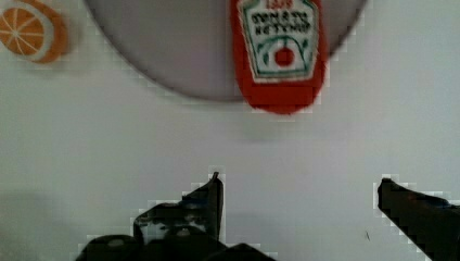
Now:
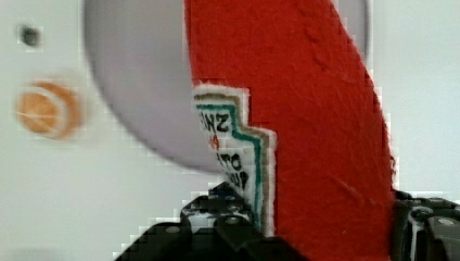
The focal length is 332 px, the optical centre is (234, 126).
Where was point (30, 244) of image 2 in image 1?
out of view
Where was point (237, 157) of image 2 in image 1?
moved
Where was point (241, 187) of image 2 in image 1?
moved
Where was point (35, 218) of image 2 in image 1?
out of view
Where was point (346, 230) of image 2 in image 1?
out of view
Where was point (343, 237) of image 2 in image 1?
out of view
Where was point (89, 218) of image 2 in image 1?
out of view
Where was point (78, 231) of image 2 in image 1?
out of view
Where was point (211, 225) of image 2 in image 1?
on the gripper
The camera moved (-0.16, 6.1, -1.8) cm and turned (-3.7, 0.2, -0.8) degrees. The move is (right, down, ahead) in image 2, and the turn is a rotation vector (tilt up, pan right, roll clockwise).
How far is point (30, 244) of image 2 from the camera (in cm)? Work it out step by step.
In image 1: out of view, so can't triangulate
Depth by eye: about 31.0 cm
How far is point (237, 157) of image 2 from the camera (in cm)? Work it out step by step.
In image 1: it moved, so can't triangulate
Depth by eye: about 12.5 cm
